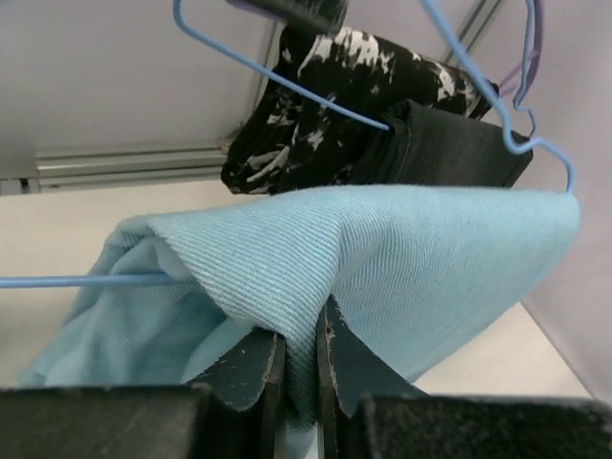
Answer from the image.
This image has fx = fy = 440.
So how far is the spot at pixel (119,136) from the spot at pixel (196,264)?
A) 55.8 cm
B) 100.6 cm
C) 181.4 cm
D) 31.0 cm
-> A
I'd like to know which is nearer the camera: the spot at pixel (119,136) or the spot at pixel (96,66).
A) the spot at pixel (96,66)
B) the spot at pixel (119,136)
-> A
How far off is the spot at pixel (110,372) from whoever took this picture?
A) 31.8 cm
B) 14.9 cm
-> B
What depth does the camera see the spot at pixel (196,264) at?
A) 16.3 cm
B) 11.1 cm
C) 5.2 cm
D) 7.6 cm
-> B
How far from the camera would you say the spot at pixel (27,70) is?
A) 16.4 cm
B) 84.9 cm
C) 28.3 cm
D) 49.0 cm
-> D
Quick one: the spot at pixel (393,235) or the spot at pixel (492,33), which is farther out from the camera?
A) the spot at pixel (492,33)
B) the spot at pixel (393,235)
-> A
